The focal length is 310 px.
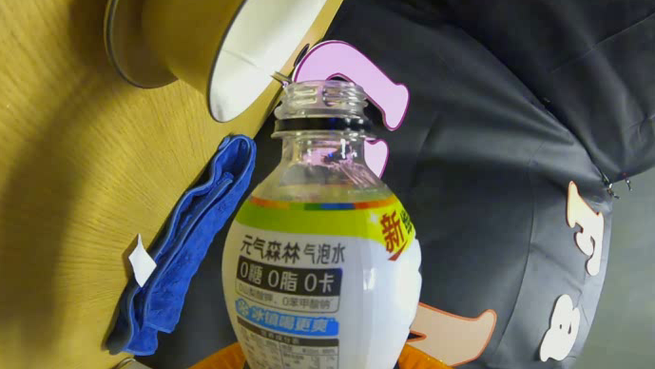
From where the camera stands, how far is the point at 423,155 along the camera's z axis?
733mm

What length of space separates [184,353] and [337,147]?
23.32 inches

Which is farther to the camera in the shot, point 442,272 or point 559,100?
point 559,100

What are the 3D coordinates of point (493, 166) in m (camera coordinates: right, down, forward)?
(0.464, -0.062, 0.764)

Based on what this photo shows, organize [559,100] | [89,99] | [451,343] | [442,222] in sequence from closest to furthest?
[89,99], [451,343], [442,222], [559,100]

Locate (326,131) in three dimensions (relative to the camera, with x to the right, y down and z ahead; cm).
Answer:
(0.0, -1.8, 9.0)

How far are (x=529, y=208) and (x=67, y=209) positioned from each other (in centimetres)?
93.9

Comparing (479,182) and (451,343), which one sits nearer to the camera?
(451,343)

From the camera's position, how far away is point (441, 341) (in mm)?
523

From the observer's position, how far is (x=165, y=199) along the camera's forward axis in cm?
29.7

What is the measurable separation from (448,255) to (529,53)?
2.376 feet

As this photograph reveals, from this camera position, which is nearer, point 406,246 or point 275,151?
point 406,246

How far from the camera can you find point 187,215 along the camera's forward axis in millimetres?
346

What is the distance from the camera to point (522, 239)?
0.678 meters

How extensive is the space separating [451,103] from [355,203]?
31.61 inches

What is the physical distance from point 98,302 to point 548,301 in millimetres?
971

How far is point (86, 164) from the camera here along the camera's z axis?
13.1 centimetres

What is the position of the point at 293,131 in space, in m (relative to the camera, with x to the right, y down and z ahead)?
(-0.010, -0.018, 0.092)

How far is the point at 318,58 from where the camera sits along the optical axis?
0.635 meters

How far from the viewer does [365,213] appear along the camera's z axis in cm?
7.7

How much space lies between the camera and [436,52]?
751mm

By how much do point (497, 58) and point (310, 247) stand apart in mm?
992

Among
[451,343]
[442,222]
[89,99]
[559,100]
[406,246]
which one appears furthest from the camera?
[559,100]
